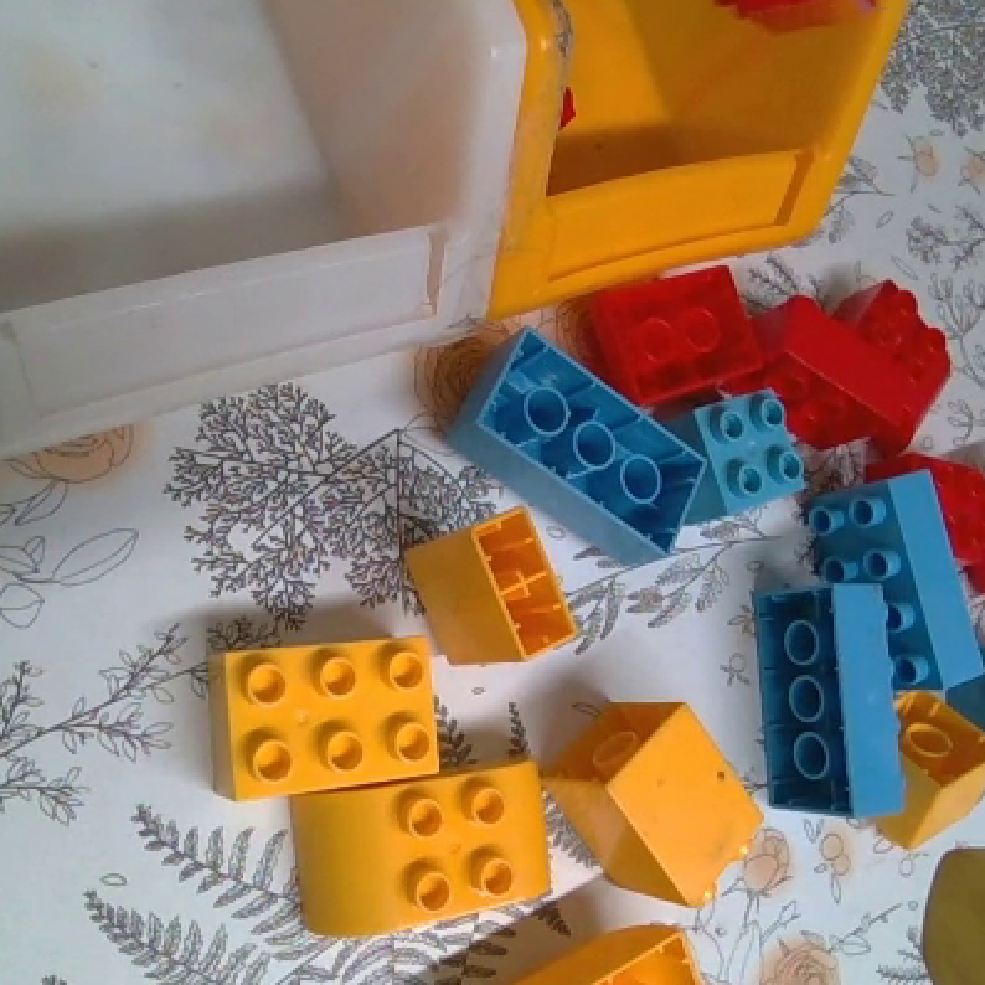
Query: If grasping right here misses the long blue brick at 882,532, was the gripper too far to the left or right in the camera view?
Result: left
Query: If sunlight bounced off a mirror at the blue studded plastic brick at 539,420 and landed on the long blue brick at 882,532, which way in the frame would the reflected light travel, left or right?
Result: right
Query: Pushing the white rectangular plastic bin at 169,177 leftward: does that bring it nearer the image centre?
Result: no
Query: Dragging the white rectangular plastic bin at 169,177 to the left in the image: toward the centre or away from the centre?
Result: away from the centre
